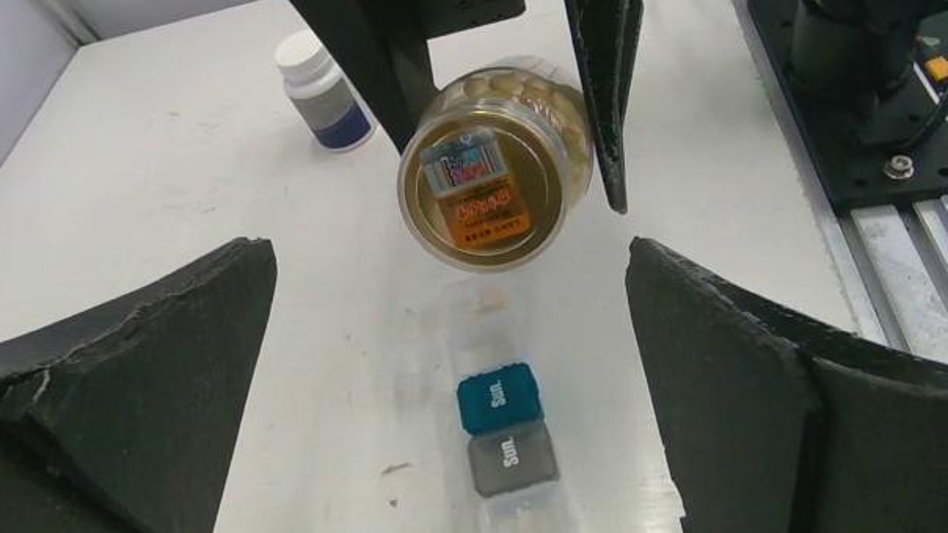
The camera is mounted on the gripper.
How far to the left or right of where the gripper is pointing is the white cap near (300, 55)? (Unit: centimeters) The lateral shift required before the jaws line up with the white cap near (300, 55) is 10.4 centimeters left.
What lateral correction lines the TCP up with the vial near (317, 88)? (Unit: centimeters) In the left-right direction, the vial near (317, 88) is displaced from the claw by 9.3 centimeters left.
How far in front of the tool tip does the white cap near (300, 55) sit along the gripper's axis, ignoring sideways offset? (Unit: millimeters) Counting only the direction the gripper points, the white cap near (300, 55) is ahead of the jaw tips by 254 millimeters.
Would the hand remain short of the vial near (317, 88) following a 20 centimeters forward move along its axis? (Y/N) Y.
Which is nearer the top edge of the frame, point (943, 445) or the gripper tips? The gripper tips are closer to the top edge than point (943, 445).
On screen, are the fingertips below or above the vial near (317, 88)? The fingertips appear below the vial near (317, 88) in the photo.
